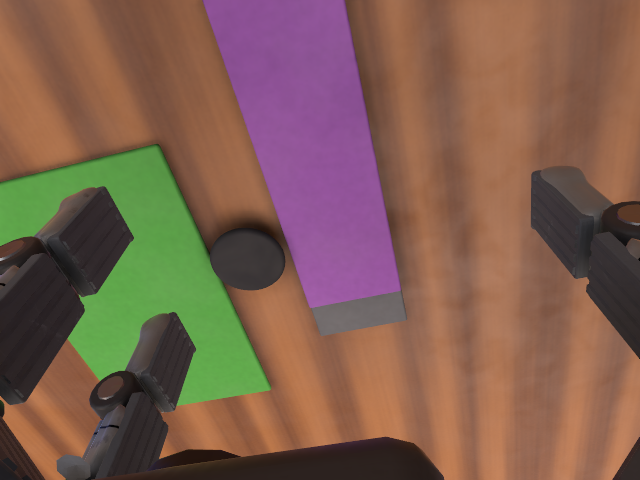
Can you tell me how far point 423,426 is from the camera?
37.3 cm

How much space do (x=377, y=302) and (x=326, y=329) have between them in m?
0.04

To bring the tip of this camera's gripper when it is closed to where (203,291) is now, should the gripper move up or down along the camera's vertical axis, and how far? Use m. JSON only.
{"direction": "down", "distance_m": 0.033}

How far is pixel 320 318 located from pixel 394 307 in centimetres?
4.9

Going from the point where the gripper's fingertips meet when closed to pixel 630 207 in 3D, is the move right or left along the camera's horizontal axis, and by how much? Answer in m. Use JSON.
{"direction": "right", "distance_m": 0.072}

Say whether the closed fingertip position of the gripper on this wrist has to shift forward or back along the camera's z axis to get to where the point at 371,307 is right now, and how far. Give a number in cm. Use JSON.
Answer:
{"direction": "forward", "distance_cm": 14.3}

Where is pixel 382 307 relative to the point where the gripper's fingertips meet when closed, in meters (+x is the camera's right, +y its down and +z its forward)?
(0.036, 0.044, 0.143)

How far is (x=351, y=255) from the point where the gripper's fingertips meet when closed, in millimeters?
118

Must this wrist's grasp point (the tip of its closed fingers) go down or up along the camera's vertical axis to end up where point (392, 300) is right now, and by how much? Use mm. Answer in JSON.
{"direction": "down", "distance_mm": 39}

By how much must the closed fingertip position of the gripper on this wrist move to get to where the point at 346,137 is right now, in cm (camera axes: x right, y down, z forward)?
(0.9, -5.1, 7.6)

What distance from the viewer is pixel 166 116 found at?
230mm

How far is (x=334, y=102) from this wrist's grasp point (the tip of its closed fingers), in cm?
9.4

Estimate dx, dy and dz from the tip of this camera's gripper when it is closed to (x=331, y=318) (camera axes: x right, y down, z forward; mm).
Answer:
(3, 52, 148)

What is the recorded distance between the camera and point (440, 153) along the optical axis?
0.794ft

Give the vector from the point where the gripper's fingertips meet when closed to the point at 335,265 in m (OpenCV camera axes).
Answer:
(0.005, 0.016, 0.121)

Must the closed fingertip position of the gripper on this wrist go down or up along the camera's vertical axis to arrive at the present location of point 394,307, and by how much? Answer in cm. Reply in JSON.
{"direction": "down", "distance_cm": 4.4}

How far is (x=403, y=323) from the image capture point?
12.18 inches

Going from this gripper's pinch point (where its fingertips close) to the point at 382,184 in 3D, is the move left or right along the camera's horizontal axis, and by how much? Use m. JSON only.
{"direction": "right", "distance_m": 0.030}

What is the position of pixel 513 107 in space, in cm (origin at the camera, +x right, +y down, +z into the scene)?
(9.7, -6.6, 22.9)
